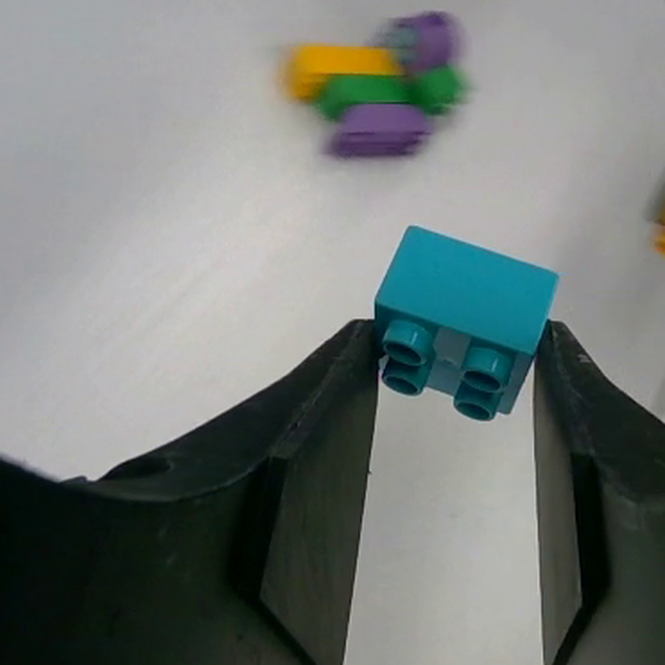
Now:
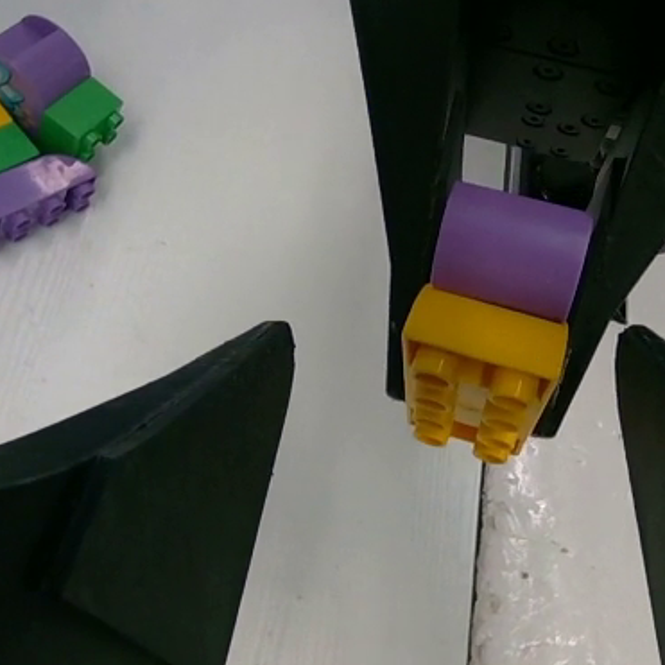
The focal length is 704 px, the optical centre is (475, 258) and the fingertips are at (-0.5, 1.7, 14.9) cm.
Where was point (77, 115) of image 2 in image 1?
[436, 85]
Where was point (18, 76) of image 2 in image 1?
[418, 45]
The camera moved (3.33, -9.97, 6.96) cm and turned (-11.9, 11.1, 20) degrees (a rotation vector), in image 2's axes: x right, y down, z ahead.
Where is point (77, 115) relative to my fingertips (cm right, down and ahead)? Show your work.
Same point in image 1: (436, 85)
Lens distortion: small
Without the rotation = (436, 85) rotated by (11.9, -11.1, -20) degrees = (198, -36)
Shift in y = -36 - 115 = -151 px
Pixels from centre = -36 - 258 = -294 px
Depth = (focal length · move down - pixels from centre · move ahead) / shift = (704 · (-9.97) - (-294) · 6.96) / (-151) = (-7018.88 - (-2046.24)) / (-151) = -4972.64 / (-151) = 32.9 cm
Right of the camera ≈ -18.8 cm
Down from the camera ≈ -6.8 cm
Offset = (right, down, depth) - fingertips = (-18.8, -6.8, 32.9) - (-0.5, 1.7, 14.9) = (-18.3, -8.5, 18.0) cm
Would the fingertips close on that exact spot? no
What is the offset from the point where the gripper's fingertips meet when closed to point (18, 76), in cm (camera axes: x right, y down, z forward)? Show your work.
Same point in image 1: (418, 45)
Lens distortion: small
Without the rotation = (418, 45) rotated by (11.9, -11.1, -20) degrees = (159, -76)
Shift in y = -76 - 76 = -152 px
Pixels from centre = -76 - 258 = -334 px
Depth = (focal length · move down - pixels from centre · move ahead) / shift = (704 · (-9.97) - (-334) · 6.96) / (-152) = (-7018.88 - (-2324.64)) / (-152) = -4694.24 / (-152) = 30.9 cm
Right of the camera ≈ -20.4 cm
Down from the camera ≈ -8.1 cm
Offset = (right, down, depth) - fingertips = (-20.4, -8.1, 30.9) - (-0.5, 1.7, 14.9) = (-19.9, -9.8, 16.0) cm
Would the fingertips close on that exact spot? no
